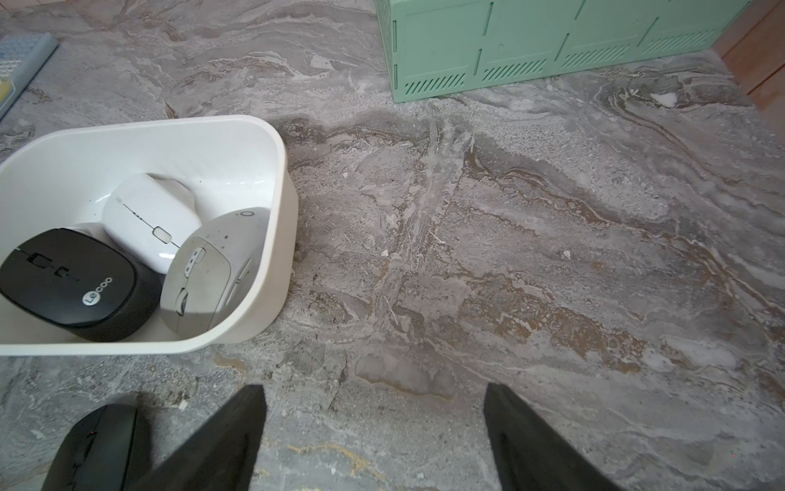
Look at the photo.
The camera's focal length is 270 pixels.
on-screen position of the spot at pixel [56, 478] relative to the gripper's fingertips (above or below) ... below
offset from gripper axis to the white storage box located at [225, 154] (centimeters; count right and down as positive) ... -14.3, -4.2
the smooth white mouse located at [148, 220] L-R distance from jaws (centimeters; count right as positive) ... -20.1
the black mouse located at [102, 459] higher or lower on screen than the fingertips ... lower
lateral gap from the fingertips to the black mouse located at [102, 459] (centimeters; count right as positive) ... -17.4
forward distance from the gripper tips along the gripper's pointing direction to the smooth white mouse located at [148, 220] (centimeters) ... 15.7
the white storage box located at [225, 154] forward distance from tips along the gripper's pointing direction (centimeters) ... 19.9
